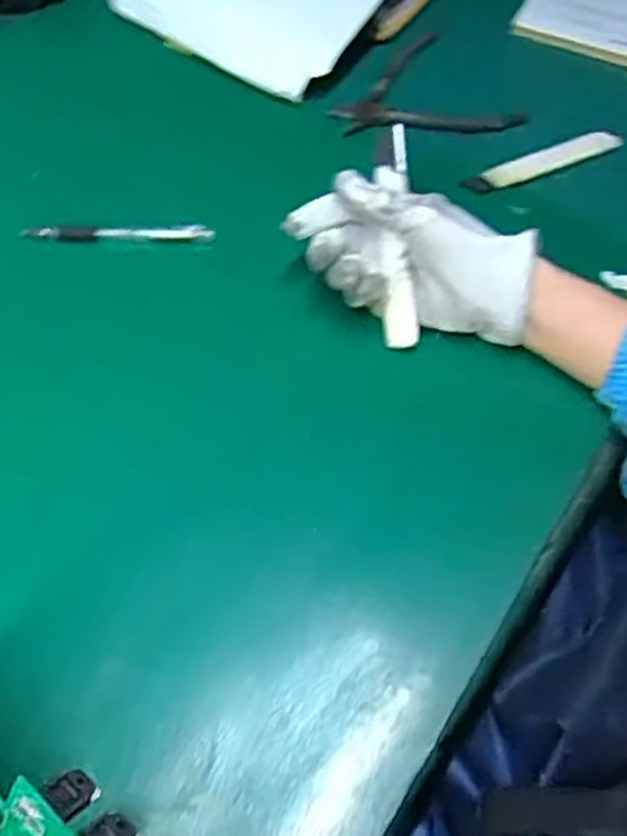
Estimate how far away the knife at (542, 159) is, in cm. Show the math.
Edge pixels: (468, 189), (619, 136)
Real size across the view: about 11.7 cm
Size in the image = sqrt((619 - 468)^2 + (189 - 136)^2) = 160 px
Focal length: about 810 px
Distance from the camera = focal length * real size / size in the image = 810 * 11.7 / 160 = 59.2 cm
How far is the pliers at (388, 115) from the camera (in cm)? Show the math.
Edge pixels: (332, 118), (526, 115)
Real size across the view: about 14.8 cm
Size in the image = sqrt((526 - 332)^2 + (118 - 115)^2) = 194 px
Distance from the camera = focal length * real size / size in the image = 810 * 14.8 / 194 = 61.8 cm
